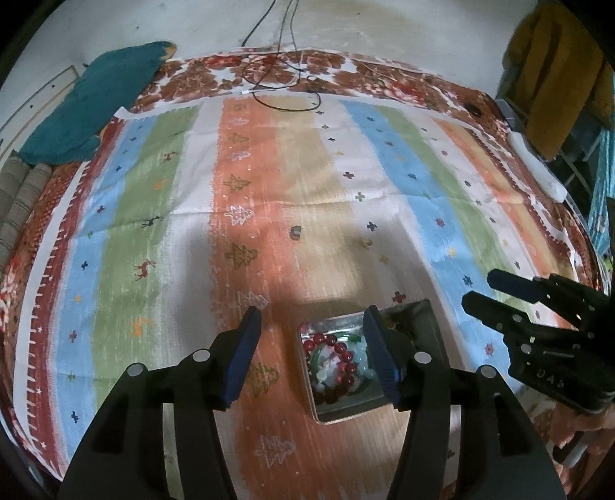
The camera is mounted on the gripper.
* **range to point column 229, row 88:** 52.9 cm
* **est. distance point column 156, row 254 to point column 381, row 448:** 35.9 cm
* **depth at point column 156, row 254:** 26.5 cm
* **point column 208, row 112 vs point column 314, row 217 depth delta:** 11.4 cm
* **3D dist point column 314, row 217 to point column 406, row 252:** 14.3 cm
